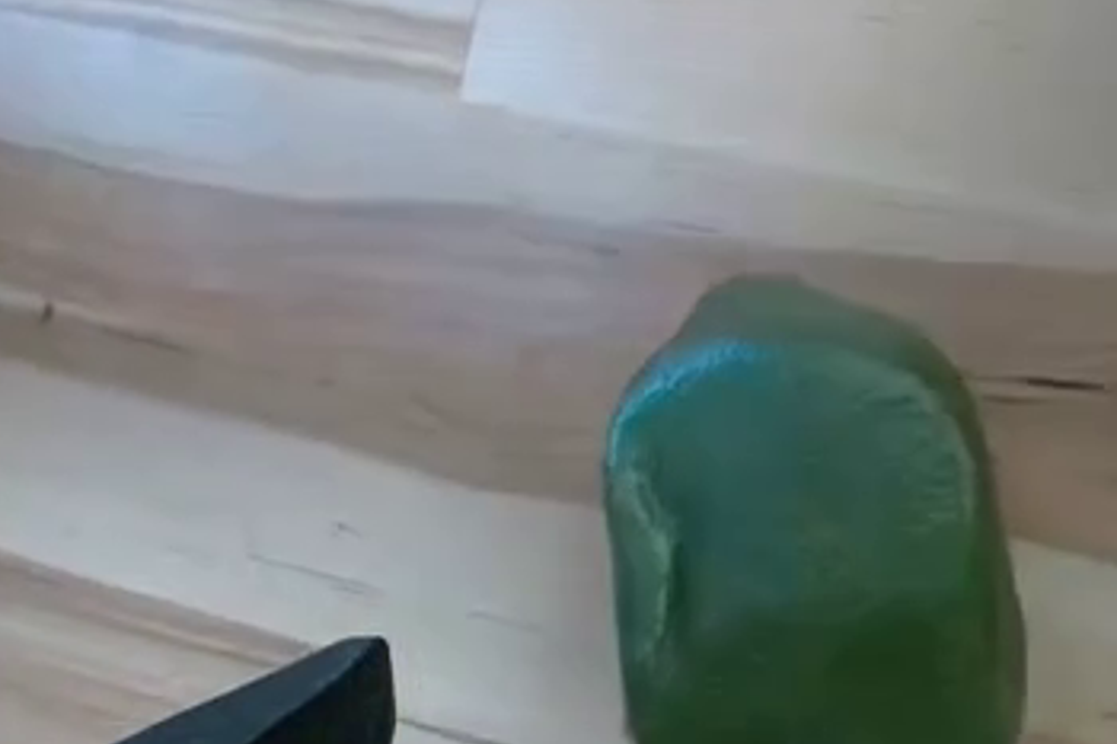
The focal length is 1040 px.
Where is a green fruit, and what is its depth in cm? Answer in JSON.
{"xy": [818, 614], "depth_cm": 11.1}
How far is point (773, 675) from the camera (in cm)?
11.1
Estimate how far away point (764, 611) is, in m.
0.111
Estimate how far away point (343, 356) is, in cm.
16.5
